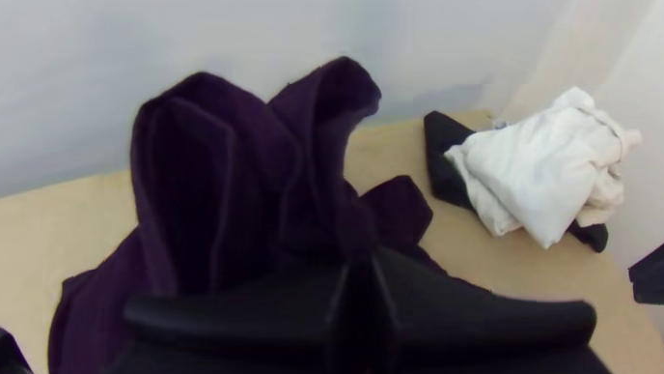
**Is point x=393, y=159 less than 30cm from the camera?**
nope

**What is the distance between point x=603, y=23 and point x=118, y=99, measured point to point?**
Best guess: 129.7cm.

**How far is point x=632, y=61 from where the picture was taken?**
Looks like 99.8cm.

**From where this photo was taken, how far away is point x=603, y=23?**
Its depth is about 73.4cm.

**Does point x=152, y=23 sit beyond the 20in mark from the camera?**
nope

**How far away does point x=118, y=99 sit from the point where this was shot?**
It's 29.7cm away.

